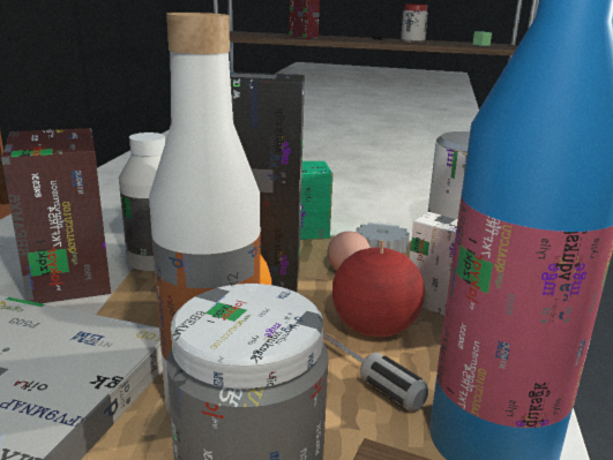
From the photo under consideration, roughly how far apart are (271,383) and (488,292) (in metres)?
0.12

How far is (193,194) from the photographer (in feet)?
1.00

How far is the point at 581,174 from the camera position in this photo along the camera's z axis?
0.25 metres

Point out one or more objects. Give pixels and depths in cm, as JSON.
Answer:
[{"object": "screwdriver", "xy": [389, 378], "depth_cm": 37.6}, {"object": "gear", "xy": [387, 233], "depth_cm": 60.0}, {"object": "bottle", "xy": [201, 179], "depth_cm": 30.3}, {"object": "box", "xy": [57, 213], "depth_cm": 46.6}]

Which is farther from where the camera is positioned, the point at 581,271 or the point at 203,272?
the point at 203,272

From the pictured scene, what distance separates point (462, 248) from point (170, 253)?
15.1cm

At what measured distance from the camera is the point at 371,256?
0.44m

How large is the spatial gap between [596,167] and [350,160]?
0.66 metres

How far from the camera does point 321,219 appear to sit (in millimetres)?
615

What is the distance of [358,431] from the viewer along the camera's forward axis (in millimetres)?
357

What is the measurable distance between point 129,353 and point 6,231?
315 millimetres

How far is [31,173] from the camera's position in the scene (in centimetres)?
44.9

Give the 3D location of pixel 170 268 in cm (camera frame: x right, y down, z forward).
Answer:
(-7.3, 2.0, 32.1)

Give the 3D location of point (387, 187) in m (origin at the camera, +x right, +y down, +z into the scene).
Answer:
(0.107, -0.057, 0.792)

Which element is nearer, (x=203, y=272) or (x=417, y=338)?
(x=203, y=272)

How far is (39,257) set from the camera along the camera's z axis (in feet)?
1.55

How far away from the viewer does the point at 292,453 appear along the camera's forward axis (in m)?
0.26

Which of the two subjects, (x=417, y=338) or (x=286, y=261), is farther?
(x=286, y=261)
